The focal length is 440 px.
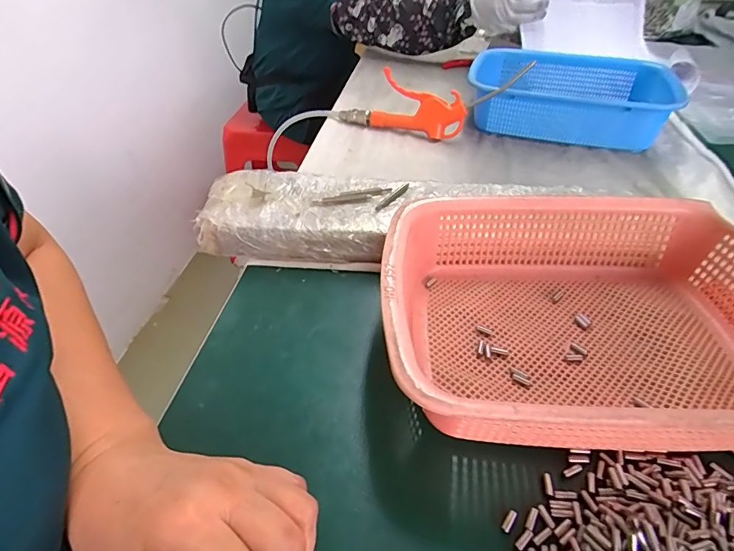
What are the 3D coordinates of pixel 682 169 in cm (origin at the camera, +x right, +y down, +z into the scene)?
(42.0, -14.1, 59.2)

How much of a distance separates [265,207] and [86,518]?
0.30 metres

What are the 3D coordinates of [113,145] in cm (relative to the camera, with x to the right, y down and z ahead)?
(-81.8, -41.7, 143.0)

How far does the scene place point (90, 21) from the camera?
52.03 inches

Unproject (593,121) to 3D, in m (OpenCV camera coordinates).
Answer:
(0.312, -0.213, 0.613)

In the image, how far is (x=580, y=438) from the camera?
270mm

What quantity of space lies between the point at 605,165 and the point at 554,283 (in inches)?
11.53

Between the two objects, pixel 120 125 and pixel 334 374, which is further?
pixel 120 125

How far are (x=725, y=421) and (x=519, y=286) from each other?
0.641ft

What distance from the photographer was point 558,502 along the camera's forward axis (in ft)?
0.88

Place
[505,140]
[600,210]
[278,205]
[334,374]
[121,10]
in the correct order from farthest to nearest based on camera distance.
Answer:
1. [121,10]
2. [505,140]
3. [278,205]
4. [600,210]
5. [334,374]

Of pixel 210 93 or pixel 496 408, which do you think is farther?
pixel 210 93

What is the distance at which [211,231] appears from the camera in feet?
1.39

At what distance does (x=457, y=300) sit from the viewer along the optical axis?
393 mm

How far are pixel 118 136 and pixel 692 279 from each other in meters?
1.57

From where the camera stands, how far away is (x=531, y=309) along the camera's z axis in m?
0.39

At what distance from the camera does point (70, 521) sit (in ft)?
0.69

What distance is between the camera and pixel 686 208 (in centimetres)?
38.0

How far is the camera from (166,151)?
4.695 feet

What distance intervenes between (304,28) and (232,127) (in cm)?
41.3

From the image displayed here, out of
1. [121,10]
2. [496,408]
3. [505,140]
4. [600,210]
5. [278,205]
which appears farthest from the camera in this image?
[121,10]

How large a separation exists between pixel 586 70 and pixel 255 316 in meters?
0.69

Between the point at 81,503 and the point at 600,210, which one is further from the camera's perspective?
the point at 600,210
